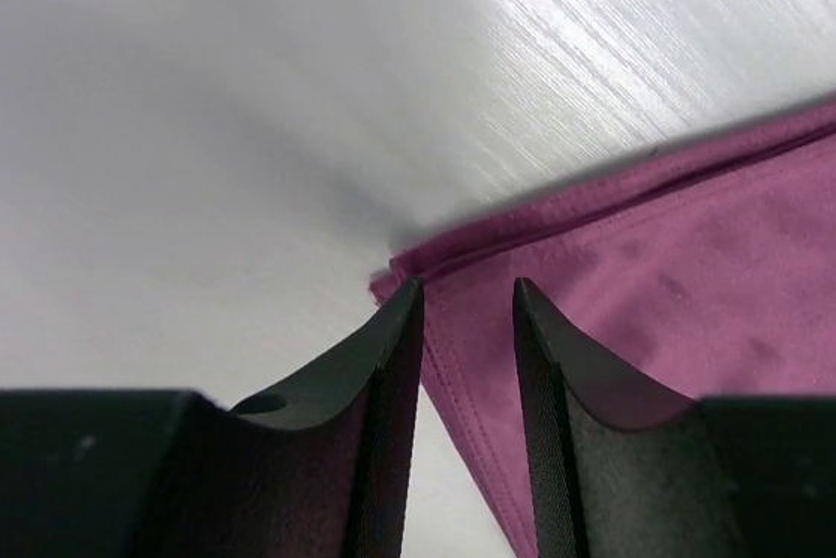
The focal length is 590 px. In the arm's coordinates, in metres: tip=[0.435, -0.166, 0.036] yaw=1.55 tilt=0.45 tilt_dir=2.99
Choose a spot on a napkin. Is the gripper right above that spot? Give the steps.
Napkin: pixel (748, 263)
Going straight down, the gripper lands at: (461, 254)
Error right in the picture ≈ 0.086 m
Error up in the picture ≈ -0.006 m
Picture right, in the arm's axes = (cos(yaw), sin(yaw)) = (cos(1.55), sin(1.55)) = (0.021, 1.000)
Picture up, in the arm's axes = (-sin(yaw), cos(yaw)) = (-1.000, 0.021)
Move = error right · picture right + error up · picture up = 0.086 · (0.021, 1.000) + (-0.006) · (-1.000, 0.021) = (0.008, 0.086) m
Target = tip + move = (0.435, -0.166) + (0.008, 0.086) = (0.443, -0.080) m
Distance to move = √(0.008² + 0.086²) = 0.086 m
Lined up (within 0.02 m)? 0.086 ≥ 0.02, so no
